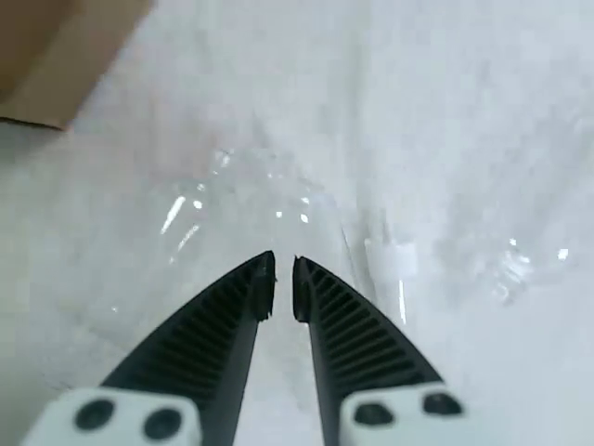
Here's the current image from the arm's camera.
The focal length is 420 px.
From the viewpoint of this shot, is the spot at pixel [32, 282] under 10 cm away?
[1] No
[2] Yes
[1] No
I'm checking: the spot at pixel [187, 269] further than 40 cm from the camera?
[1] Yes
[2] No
[2] No
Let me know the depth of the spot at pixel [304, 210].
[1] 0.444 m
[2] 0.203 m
[2] 0.203 m
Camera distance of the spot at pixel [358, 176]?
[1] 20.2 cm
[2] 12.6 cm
[1] 20.2 cm
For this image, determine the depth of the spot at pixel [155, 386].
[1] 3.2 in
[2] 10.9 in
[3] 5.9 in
[1] 3.2 in
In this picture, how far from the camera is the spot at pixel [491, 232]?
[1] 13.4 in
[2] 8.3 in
[2] 8.3 in
